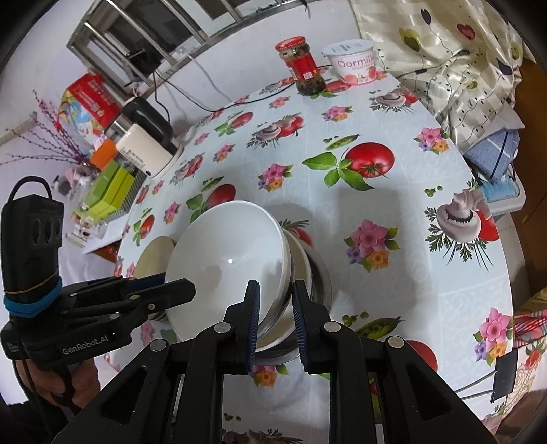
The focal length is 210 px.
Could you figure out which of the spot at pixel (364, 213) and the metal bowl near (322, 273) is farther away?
The spot at pixel (364, 213)

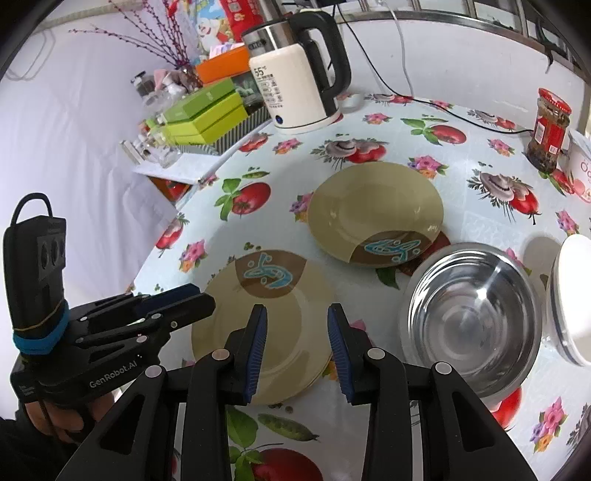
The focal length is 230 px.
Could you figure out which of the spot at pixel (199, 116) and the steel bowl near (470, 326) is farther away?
The spot at pixel (199, 116)

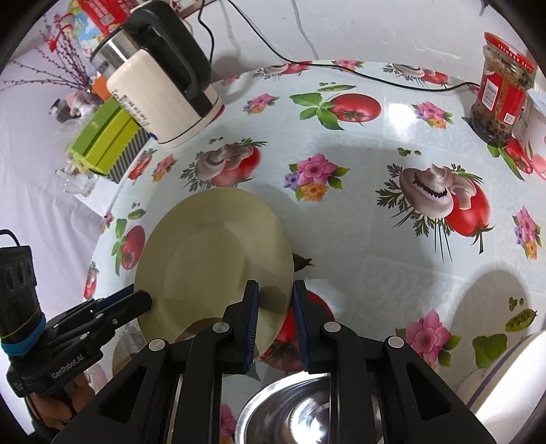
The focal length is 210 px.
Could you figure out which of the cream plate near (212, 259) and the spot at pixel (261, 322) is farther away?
The cream plate near (212, 259)

